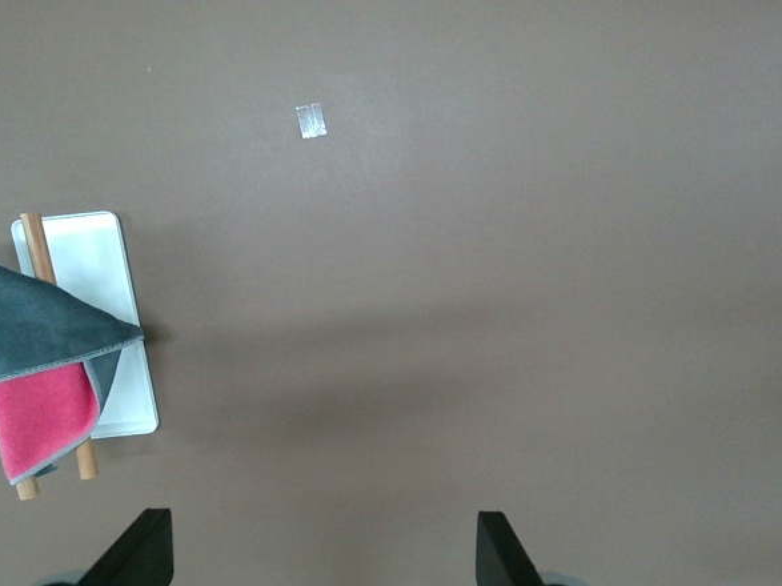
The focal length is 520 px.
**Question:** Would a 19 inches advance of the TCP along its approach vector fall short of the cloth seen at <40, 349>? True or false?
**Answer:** false

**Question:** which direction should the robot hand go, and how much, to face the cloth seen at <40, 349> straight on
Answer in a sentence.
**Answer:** 10.1 inches left and 0.7 inches up should do it.

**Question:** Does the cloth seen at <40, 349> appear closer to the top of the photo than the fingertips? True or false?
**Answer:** True.

